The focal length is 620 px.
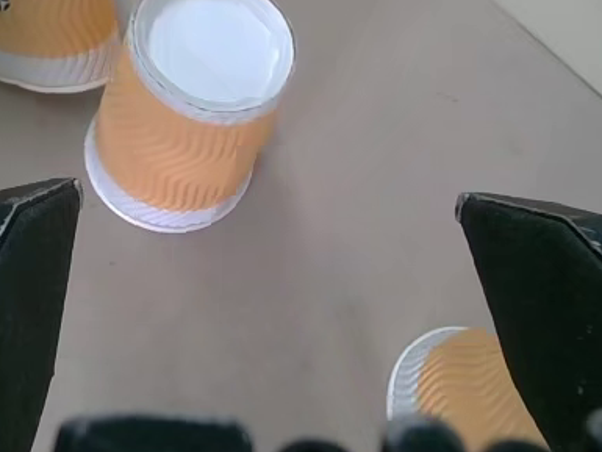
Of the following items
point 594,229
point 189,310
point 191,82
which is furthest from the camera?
point 189,310

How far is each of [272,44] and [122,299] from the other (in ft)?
0.351

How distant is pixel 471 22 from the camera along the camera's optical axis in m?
0.340

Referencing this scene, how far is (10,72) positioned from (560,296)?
0.670ft

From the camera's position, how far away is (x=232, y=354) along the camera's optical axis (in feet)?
0.769

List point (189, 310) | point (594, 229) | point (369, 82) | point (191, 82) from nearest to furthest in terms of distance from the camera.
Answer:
point (594, 229) < point (191, 82) < point (189, 310) < point (369, 82)

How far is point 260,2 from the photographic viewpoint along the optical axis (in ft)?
0.628

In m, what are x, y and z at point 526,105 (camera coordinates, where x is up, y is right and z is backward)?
(0.063, 0.116, -0.334)

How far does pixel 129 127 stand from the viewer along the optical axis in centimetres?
19.6

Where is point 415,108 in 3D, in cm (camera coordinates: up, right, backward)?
(5.7, 5.5, -30.6)

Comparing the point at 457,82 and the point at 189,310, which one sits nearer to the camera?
the point at 189,310

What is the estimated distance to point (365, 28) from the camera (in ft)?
1.024

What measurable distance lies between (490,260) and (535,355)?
1.7 cm

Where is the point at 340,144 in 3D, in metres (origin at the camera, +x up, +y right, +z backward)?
(0.037, 0.017, -0.283)

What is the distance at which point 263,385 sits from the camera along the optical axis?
23.5cm

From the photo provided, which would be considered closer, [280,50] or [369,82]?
[280,50]

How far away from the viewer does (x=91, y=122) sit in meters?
0.240

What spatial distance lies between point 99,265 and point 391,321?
4.72 inches

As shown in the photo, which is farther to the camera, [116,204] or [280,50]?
[116,204]

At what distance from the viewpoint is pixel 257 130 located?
19.6 centimetres

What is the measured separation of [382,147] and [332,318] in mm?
85

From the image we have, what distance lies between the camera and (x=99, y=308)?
22.1 centimetres

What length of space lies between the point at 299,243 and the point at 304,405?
6.3 cm
